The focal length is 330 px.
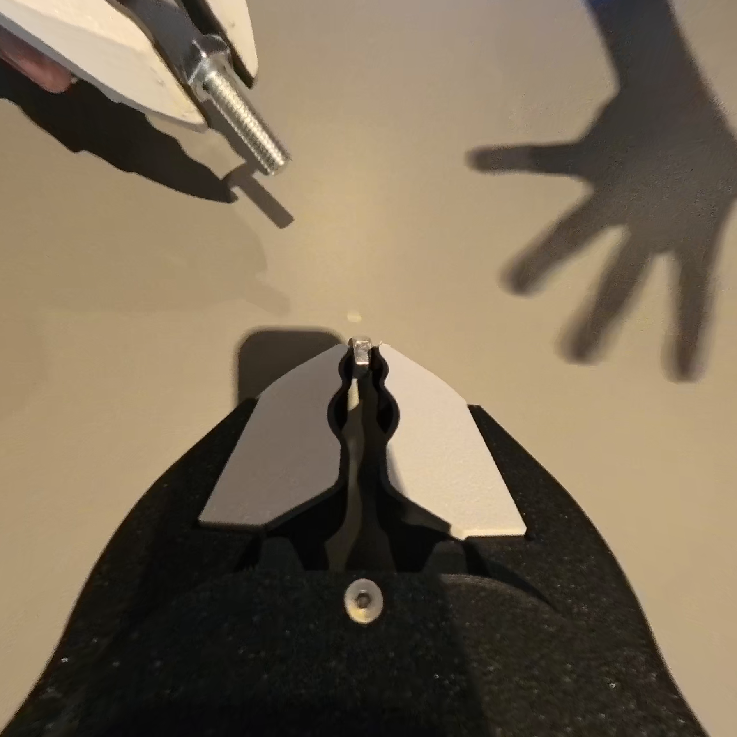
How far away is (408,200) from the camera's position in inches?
6.76

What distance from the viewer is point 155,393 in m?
0.135

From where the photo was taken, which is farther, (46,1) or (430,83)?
(430,83)

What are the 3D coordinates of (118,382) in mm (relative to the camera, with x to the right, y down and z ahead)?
(-103, 6, 133)

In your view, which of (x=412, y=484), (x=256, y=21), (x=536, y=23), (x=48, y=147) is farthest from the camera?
(x=536, y=23)

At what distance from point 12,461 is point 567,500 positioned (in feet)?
0.603

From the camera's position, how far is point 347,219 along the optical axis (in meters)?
0.164

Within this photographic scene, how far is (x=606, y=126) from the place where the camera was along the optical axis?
0.659 ft

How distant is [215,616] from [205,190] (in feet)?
0.569

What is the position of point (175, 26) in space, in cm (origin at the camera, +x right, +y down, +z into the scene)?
(-10.3, -18.2, 17.4)

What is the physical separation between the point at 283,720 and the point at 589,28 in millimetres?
350

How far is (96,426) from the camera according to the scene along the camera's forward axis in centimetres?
12.9

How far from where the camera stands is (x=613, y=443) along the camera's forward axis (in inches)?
6.23

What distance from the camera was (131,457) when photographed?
128 mm

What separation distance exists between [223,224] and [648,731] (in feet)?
0.618

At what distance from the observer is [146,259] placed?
14.6cm

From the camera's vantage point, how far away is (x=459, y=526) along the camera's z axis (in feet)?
0.205

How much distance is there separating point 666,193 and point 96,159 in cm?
30.3

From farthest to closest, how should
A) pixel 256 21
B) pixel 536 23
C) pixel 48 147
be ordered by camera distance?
pixel 536 23 → pixel 256 21 → pixel 48 147

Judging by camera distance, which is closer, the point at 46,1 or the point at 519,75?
the point at 46,1

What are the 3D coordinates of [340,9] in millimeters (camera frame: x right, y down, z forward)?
(-17, -209, 192)

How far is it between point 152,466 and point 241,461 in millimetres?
81

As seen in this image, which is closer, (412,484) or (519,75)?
(412,484)
